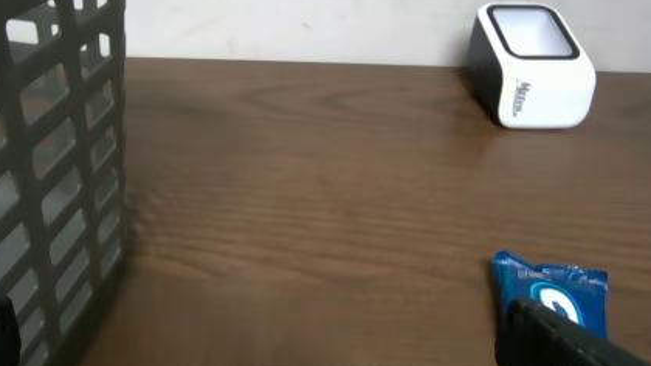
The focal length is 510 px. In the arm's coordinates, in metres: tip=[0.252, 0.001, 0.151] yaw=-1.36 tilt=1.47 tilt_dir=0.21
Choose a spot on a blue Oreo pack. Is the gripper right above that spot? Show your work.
Blue Oreo pack: at (569, 287)
Where the gripper would land: below the picture
Gap right in the picture ≈ 0.183 m
Gap up in the picture ≈ 0.136 m
Picture right, in the arm's axes = (cos(yaw), sin(yaw)) = (cos(-1.36), sin(-1.36)) = (0.209, -0.978)
Picture up, in the arm's axes = (-sin(yaw), cos(yaw)) = (0.978, 0.209)
Move = gap right × picture right + gap up × picture up = 0.183 × (0.209, -0.978) + 0.136 × (0.978, 0.209) = (0.171, -0.151) m
New position = tip + move = (0.252, 0.001) + (0.171, -0.151) = (0.423, -0.150) m
Distance to move = √(0.171² + (-0.151)²) = 0.228 m
Lined up (within 0.02 m)? 0.228 ≥ 0.02, so no
